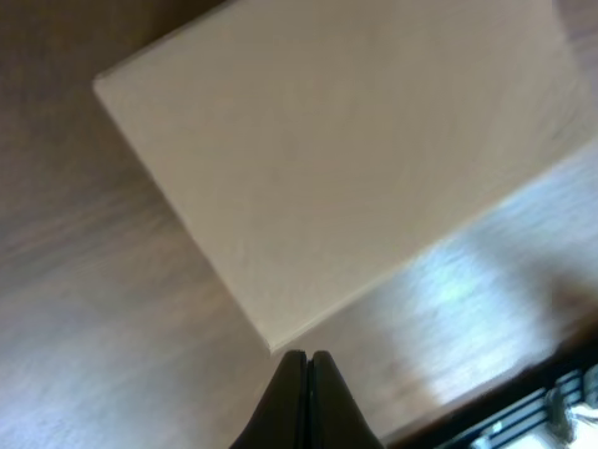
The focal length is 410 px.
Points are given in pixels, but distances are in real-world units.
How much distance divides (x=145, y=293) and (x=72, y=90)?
141 mm

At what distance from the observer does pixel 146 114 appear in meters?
0.163

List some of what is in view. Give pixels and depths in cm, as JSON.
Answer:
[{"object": "container", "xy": [349, 149], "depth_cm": 17.6}, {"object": "worktop", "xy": [15, 311], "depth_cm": 27.6}]

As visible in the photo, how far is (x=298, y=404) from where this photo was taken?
0.068m

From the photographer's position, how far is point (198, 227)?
17.2 cm

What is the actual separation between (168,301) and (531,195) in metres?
0.324

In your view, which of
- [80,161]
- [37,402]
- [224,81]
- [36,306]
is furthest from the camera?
[37,402]

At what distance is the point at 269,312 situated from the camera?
0.180 metres

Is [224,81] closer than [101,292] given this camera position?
Yes

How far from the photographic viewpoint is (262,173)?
173mm

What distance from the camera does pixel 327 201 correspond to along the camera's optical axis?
177 mm

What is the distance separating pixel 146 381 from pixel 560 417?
43.4cm

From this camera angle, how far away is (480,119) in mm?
183

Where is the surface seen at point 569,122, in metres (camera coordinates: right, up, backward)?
(0.131, 0.049, -0.190)

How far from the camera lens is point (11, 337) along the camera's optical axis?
28.1 centimetres

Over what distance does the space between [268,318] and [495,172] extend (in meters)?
0.125

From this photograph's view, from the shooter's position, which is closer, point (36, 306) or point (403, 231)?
point (403, 231)

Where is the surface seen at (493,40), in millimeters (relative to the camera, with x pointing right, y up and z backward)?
(89, 84, -180)
